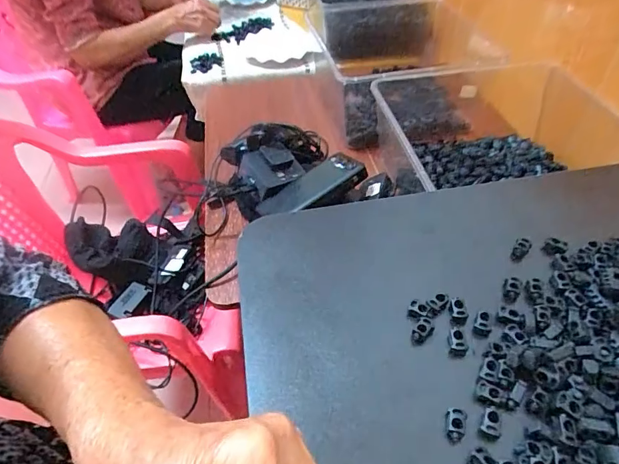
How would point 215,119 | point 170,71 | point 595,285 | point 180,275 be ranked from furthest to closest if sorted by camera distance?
point 170,71, point 215,119, point 180,275, point 595,285

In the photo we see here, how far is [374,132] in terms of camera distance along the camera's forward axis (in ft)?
2.427

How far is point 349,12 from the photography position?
0.966 meters

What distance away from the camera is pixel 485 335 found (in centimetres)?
25.8

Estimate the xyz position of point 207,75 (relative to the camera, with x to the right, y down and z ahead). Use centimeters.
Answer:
(-25.5, -39.4, 106.5)

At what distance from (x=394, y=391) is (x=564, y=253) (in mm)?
163

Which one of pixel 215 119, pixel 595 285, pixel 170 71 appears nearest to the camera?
pixel 595 285

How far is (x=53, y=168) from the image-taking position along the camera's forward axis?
1486 mm

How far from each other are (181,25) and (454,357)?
126.2 centimetres

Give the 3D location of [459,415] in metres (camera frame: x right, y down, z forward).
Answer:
(0.081, 0.099, 0.221)

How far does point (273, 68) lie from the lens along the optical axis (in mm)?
1066

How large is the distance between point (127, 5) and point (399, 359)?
4.347ft

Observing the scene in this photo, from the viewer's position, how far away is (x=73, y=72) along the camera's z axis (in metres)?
1.131

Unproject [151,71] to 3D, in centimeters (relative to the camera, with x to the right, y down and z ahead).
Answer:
(-50.1, -51.3, 135.1)

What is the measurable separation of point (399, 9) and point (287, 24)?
42.7 centimetres

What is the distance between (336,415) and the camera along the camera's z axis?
0.768 ft

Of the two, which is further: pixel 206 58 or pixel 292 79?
pixel 206 58

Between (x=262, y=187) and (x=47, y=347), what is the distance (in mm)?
412

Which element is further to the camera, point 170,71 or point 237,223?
point 170,71

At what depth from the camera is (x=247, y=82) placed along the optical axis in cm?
101.6

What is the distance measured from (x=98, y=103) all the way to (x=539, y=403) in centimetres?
128.8

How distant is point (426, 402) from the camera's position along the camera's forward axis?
0.777ft
